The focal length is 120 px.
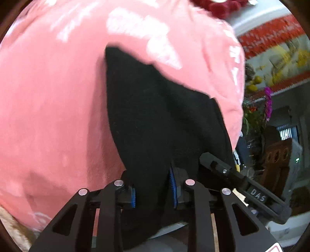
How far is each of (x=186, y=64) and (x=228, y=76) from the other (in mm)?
330

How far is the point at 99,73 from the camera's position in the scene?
15.4 centimetres

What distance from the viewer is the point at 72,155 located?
11.7 centimetres

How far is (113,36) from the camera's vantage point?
0.178 meters

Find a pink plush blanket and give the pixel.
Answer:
(48, 106)

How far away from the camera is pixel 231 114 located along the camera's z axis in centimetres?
41.6

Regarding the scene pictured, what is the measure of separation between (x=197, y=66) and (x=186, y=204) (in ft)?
1.496

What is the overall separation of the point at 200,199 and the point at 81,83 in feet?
0.617

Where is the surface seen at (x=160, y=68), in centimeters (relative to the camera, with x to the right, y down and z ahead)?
(0.8, -12.9, 22.9)

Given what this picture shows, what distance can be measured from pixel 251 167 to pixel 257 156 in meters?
0.336

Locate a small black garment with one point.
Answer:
(155,116)

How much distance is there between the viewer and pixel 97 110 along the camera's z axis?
146mm

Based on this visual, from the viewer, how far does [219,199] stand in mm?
63

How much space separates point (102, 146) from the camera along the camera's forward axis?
14.0 cm

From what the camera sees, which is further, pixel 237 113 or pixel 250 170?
pixel 250 170

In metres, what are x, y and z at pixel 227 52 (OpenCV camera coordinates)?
(0.401, -0.433, 0.481)

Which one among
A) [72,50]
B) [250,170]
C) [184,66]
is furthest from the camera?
[250,170]

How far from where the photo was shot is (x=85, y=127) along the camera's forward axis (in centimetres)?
13.3

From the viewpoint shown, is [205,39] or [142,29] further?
[205,39]
